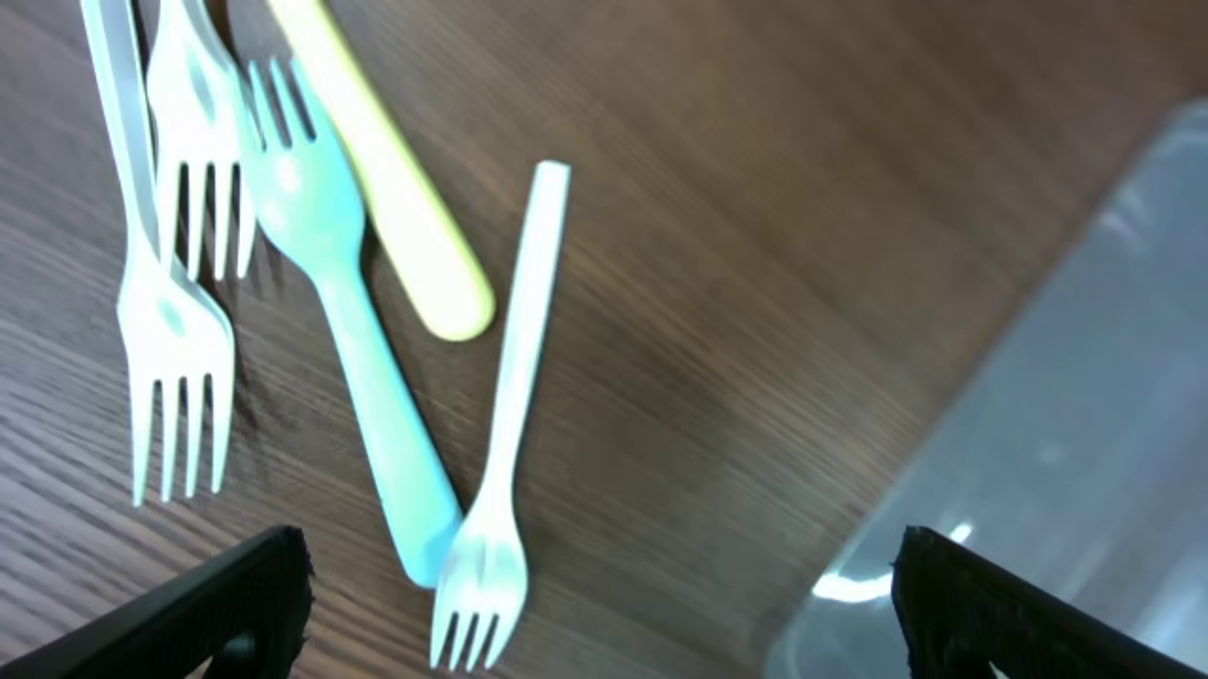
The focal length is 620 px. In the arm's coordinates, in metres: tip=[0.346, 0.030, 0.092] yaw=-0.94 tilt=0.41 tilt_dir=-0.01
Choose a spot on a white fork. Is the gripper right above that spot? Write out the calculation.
White fork: pixel (484, 576)
Going straight down, the gripper lands at: (522, 410)
Offset right in the image: about -0.013 m
Offset up in the image: about -0.049 m
Image right, in the arm's axes = (cos(yaw), sin(yaw)) = (cos(-0.94), sin(-0.94)) = (0.590, -0.808)
Image up, in the arm's axes = (-sin(yaw), cos(yaw)) = (0.808, 0.590)
Move = offset right * image right + offset up * image up = -0.013 * (0.590, -0.808) + (-0.049) * (0.808, 0.590) = (-0.047, -0.018) m
Target = tip + move = (0.346, 0.030) + (-0.047, -0.018) = (0.299, 0.012) m
Distance to move = sqrt((-0.047)^2 + (-0.018)^2) = 0.050 m
Lined up (within 0.02 m)? 0.050 >= 0.02, so no
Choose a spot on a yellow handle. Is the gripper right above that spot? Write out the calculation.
Yellow handle: pixel (438, 270)
Going straight down, the gripper lands at: (522, 410)
Offset right in the image: about -0.024 m
Offset up in the image: about 0.042 m
Image right, in the arm's axes = (cos(yaw), sin(yaw)) = (cos(-0.94), sin(-0.94)) = (0.590, -0.808)
Image up, in the arm's axes = (-sin(yaw), cos(yaw)) = (0.808, 0.590)
Move = offset right * image right + offset up * image up = -0.024 * (0.590, -0.808) + 0.042 * (0.808, 0.590) = (0.020, 0.044) m
Target = tip + move = (0.346, 0.030) + (0.020, 0.044) = (0.366, 0.074) m
Distance to move = sqrt(0.020^2 + 0.044^2) = 0.048 m
Lined up (within 0.02 m)? 0.048 >= 0.02, so no
